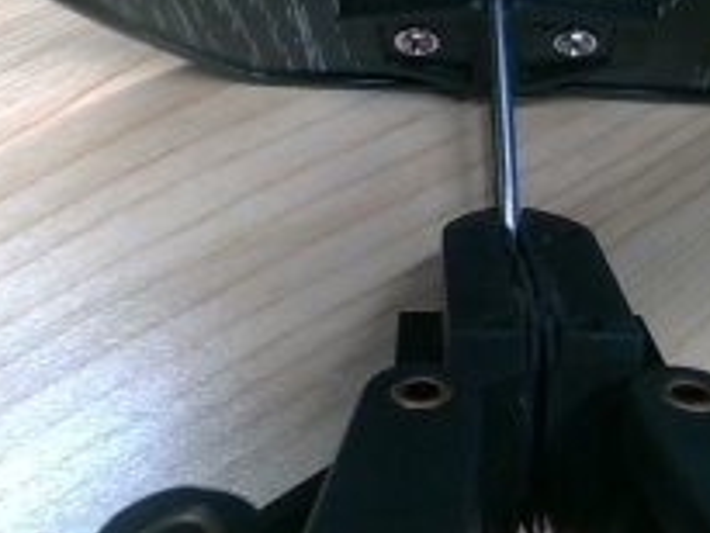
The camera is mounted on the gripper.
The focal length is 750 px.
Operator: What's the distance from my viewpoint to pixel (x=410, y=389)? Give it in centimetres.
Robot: 7.3 cm
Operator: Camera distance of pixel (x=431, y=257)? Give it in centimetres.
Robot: 11.7 cm
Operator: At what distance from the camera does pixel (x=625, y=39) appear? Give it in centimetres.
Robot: 9.0 cm
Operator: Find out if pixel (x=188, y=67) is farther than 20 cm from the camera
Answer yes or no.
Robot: no
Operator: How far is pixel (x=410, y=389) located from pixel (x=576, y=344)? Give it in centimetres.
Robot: 1.7 cm
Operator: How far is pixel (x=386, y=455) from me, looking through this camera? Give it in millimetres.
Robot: 64 mm
